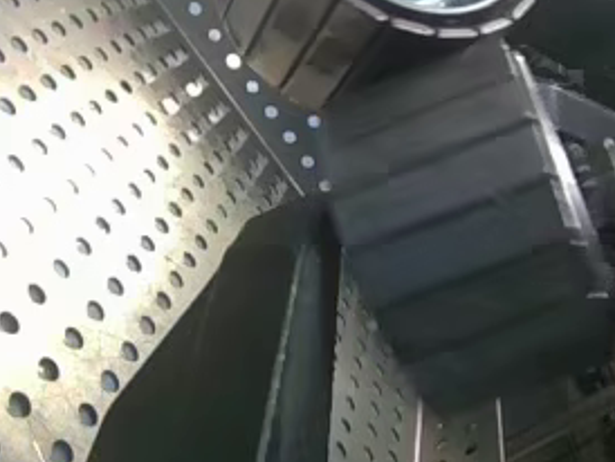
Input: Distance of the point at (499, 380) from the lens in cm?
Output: roughly 9.4 cm
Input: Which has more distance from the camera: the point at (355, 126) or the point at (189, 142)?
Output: the point at (189, 142)
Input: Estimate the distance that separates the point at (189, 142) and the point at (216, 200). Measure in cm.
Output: roughly 2.7 cm
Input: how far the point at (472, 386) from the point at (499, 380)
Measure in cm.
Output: roughly 0.3 cm
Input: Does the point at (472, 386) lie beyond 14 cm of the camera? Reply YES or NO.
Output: NO
